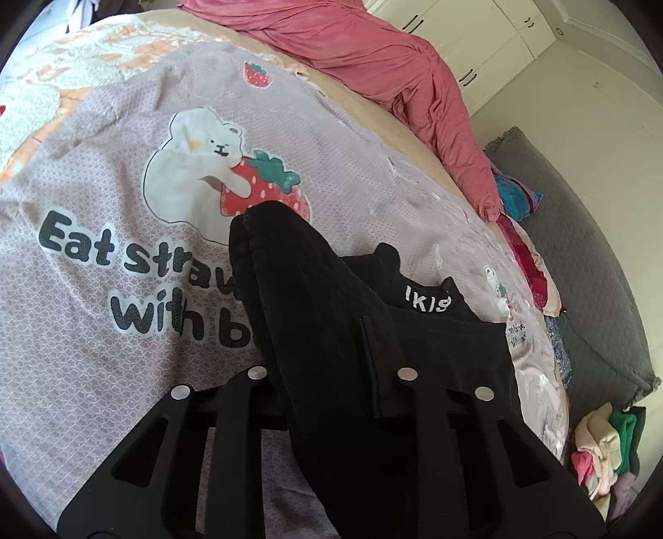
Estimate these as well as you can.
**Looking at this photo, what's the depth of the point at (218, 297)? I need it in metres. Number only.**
0.137

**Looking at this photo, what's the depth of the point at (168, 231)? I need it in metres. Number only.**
0.128

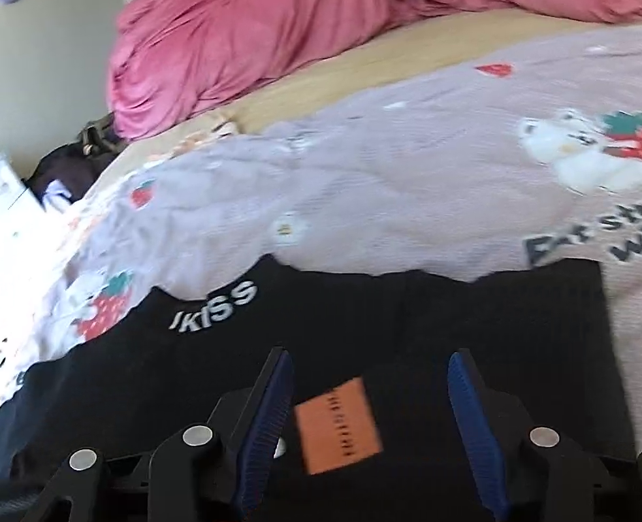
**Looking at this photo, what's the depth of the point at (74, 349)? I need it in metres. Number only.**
0.373

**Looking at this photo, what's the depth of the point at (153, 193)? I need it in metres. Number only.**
0.621

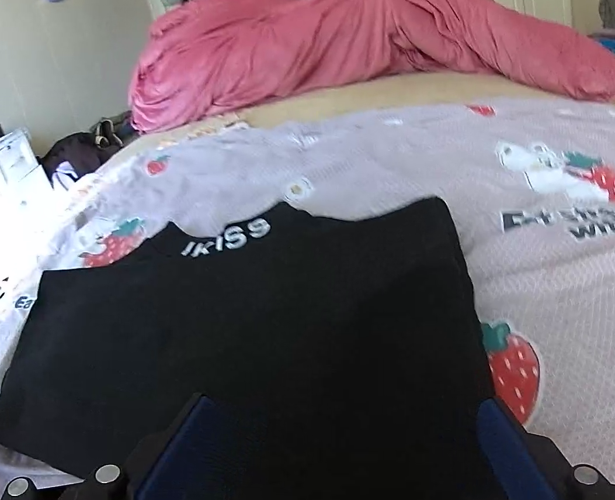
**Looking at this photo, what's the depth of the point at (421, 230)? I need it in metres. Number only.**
0.249

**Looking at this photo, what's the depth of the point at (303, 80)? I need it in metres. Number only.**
1.024

